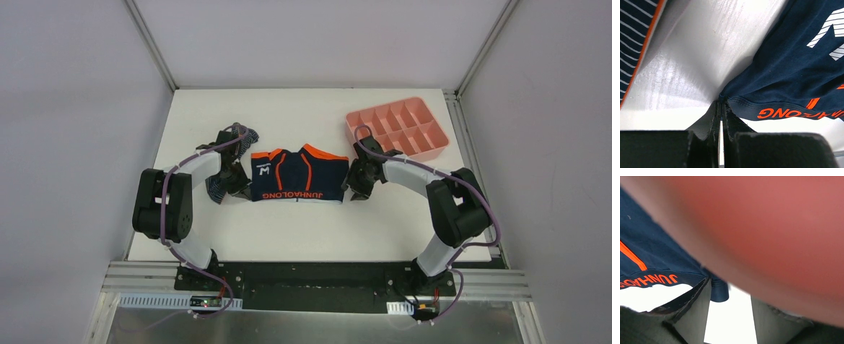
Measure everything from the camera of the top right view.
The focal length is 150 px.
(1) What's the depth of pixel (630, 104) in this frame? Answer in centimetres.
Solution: 12.3 cm
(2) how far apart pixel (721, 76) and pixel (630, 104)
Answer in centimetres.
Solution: 8.2 cm
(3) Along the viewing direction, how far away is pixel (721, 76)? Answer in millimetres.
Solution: 132 mm
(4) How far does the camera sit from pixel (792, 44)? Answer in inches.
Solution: 4.4 in
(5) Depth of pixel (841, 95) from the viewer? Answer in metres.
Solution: 0.188 m
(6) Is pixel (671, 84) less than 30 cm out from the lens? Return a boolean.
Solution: true
